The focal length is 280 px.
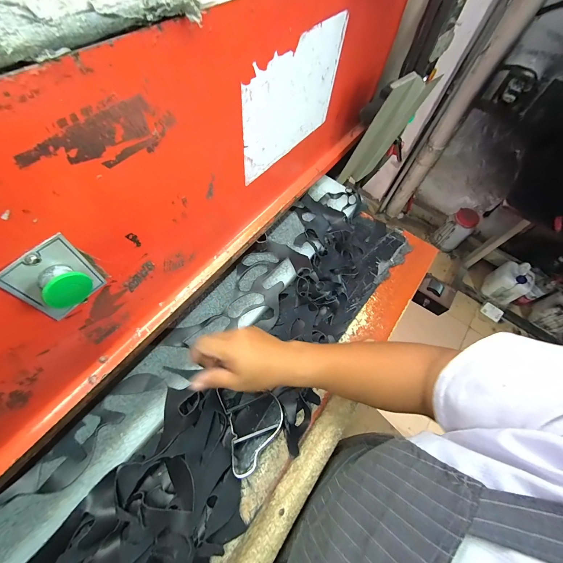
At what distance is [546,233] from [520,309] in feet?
1.59

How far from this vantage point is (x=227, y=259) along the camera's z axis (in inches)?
19.88

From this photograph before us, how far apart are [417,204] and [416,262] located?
1686 mm

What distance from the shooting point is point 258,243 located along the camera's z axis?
0.57m

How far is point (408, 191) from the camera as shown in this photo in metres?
1.94

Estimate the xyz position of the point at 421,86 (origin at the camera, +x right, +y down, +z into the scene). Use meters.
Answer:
(0.295, -0.410, 0.581)

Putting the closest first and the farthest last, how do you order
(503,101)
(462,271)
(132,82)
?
(132,82) < (503,101) < (462,271)

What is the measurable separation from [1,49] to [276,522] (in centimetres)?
51.0

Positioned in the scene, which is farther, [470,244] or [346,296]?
[470,244]

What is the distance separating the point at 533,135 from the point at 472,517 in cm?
189.9

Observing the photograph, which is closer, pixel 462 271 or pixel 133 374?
pixel 133 374

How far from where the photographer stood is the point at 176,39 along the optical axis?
0.748 ft

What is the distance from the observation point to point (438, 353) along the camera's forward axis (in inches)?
14.19

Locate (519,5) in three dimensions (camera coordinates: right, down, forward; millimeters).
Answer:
(882, -1024, 1020)

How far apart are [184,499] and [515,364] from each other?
1.433ft

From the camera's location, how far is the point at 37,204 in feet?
0.71

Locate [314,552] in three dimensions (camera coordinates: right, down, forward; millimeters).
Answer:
(28, 227, 231)

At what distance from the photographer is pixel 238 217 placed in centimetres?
64.3

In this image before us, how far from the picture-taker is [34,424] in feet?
1.14

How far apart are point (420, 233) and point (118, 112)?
7.654 feet

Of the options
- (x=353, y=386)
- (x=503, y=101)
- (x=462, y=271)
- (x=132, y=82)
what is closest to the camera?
(x=132, y=82)

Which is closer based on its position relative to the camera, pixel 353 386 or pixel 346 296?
pixel 353 386

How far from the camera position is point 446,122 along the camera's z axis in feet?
4.87
